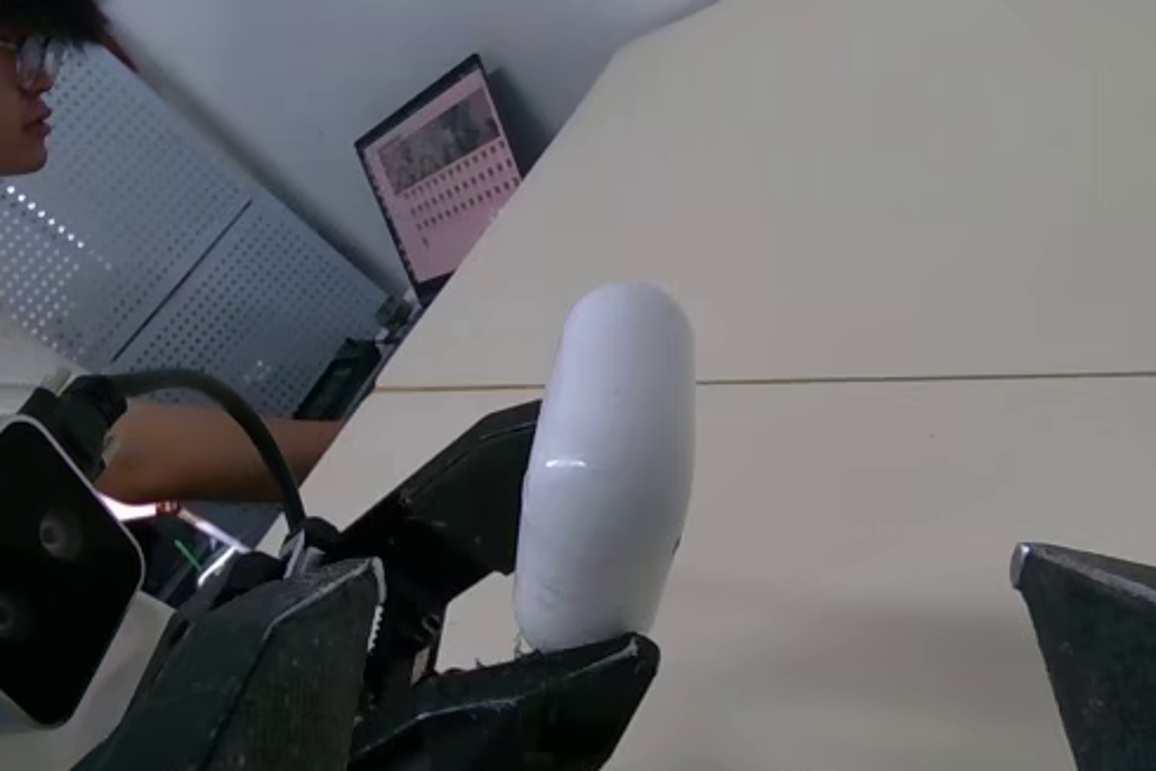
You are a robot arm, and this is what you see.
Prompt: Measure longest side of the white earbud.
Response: 2.0 in

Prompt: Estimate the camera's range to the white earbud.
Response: 4.6 in

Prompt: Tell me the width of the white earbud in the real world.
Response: 0.8 in

